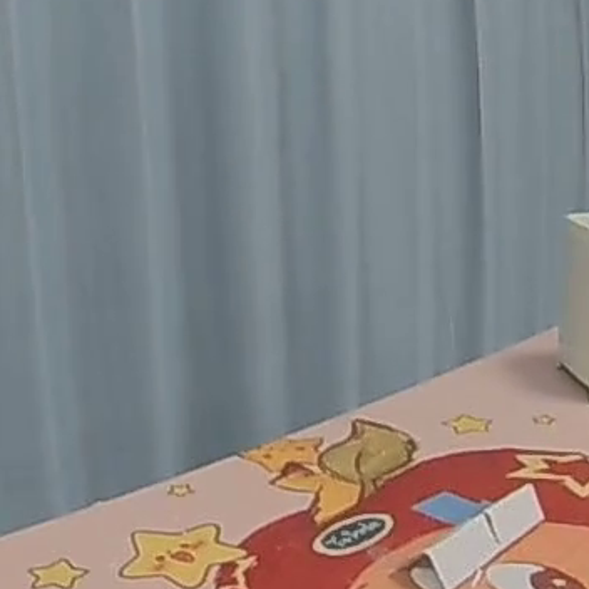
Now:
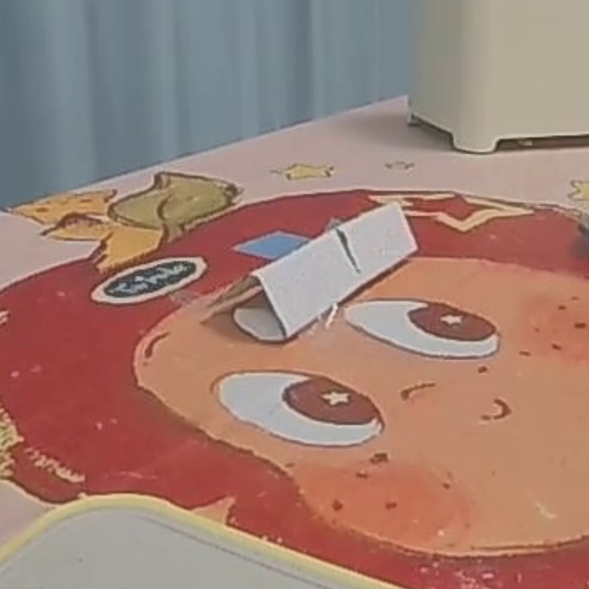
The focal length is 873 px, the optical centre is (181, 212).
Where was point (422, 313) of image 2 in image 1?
[539, 576]
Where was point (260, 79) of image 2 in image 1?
[436, 271]
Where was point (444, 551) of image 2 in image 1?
out of view
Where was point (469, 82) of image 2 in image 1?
out of view
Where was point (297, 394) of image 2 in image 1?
out of view
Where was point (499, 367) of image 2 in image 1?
out of view
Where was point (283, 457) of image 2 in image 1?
out of view
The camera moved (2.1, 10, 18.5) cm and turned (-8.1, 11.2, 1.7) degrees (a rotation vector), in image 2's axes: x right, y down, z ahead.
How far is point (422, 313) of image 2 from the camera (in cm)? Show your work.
Match in image 1: (539, 576)
Lens distortion: too large to triangulate
Depth ~ 35.1 cm
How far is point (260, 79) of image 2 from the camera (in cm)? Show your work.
Match in image 1: (436, 271)
Lens distortion: too large to triangulate
Depth ~ 147.0 cm
